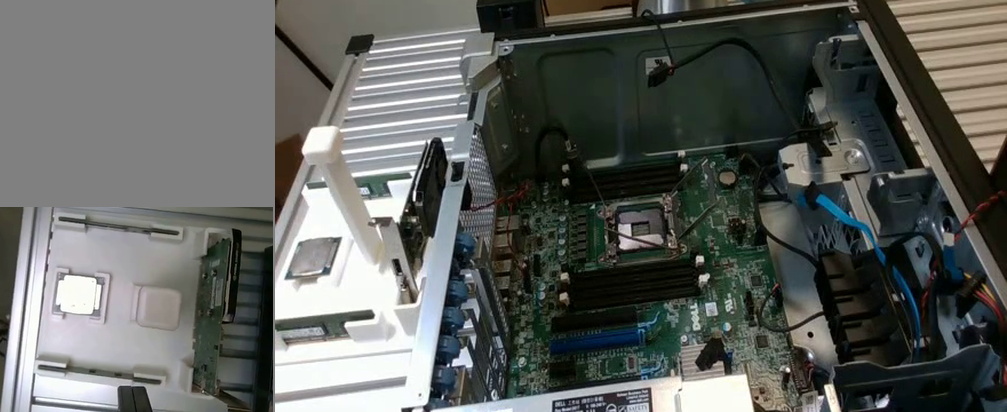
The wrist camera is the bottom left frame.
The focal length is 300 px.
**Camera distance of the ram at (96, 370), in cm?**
~34.1 centimetres

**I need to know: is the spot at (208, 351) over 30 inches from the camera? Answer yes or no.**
no

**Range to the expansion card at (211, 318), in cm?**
~29.7 centimetres

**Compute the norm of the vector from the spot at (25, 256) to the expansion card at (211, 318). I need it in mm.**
~224 millimetres

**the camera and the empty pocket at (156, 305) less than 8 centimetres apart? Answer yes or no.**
no

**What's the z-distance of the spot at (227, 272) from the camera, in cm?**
~27.9 centimetres

